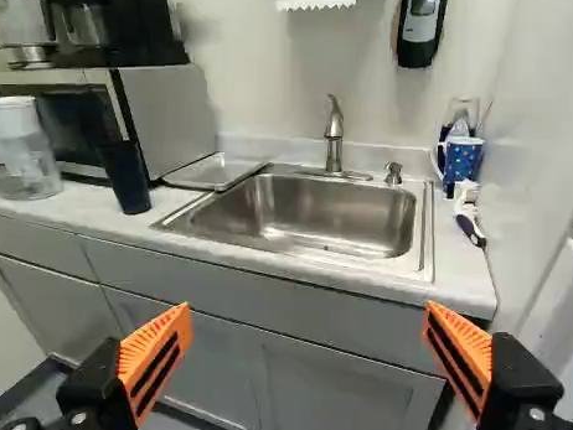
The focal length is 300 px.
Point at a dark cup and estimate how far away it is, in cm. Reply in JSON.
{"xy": [122, 159], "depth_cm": 67.4}
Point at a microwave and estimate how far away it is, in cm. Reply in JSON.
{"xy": [158, 107], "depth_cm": 84.6}
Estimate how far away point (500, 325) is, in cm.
43.4
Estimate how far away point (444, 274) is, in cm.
52.1
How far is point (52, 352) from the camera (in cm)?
126.2
